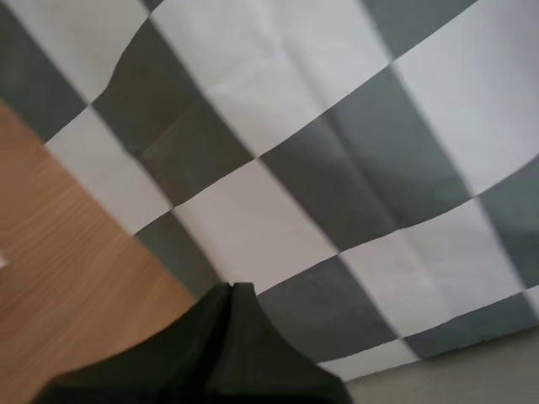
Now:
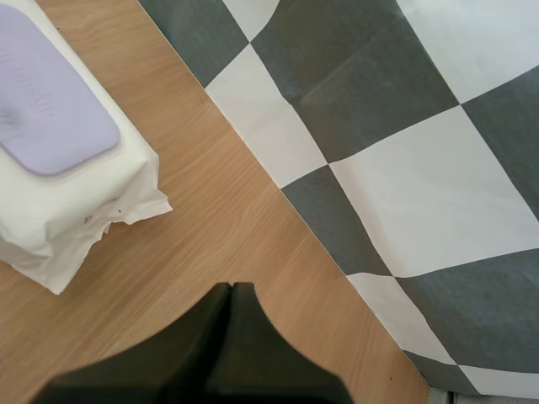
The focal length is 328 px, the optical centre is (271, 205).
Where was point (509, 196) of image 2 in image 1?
[303, 221]
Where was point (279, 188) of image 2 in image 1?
[130, 235]
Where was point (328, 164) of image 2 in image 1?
[170, 210]
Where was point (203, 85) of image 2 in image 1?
[41, 141]
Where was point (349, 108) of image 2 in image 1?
[181, 162]
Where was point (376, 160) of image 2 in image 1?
[209, 202]
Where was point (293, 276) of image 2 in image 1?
[150, 316]
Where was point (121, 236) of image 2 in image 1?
out of view
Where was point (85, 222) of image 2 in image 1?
out of view
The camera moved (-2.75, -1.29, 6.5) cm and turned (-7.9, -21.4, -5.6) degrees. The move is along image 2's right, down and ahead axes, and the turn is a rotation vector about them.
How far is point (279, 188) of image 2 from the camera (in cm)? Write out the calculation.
In image 1: (130, 235)
Lens distortion: small
Without the rotation = (130, 235) rotated by (7.9, 21.4, 5.6) degrees = (260, 182)
Shift in x = 260 - 279 = -19 px
Pixels from centre = 260 - 271 = -11 px
Depth = (focal length * move right - pixels from centre * move ahead) / shift = (328 * (-2.75) - (-11) * 6.5) / (-19) = (-902 - (-71.5)) / (-19) = -830.5 / (-19) = 43.7 cm
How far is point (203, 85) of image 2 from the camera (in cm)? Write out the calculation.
In image 1: (41, 141)
Lens distortion: small
Without the rotation = (41, 141) rotated by (7.9, 21.4, 5.6) degrees = (195, 92)
Shift in x = 195 - 203 = -8 px, too small to triangulate
Depth ≈ 39.5 cm
